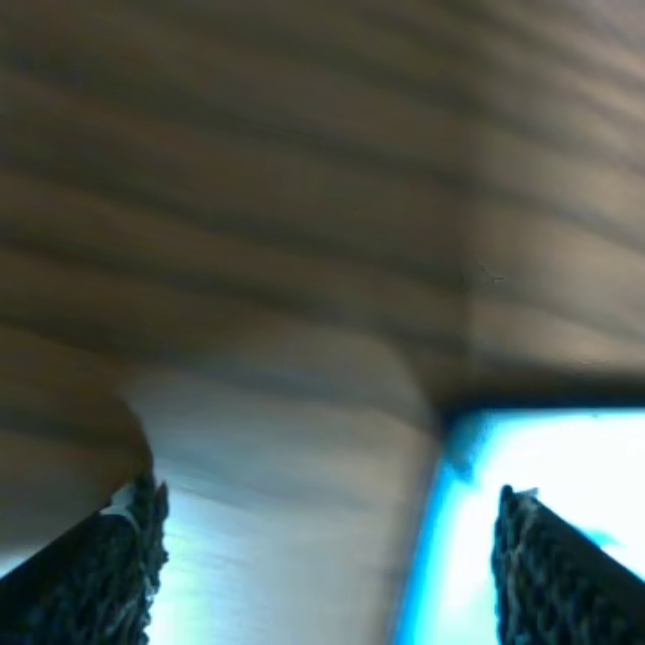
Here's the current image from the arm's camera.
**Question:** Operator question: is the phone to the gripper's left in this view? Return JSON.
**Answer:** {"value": false}

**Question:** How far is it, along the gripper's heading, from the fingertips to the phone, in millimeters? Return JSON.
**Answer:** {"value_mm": 29}

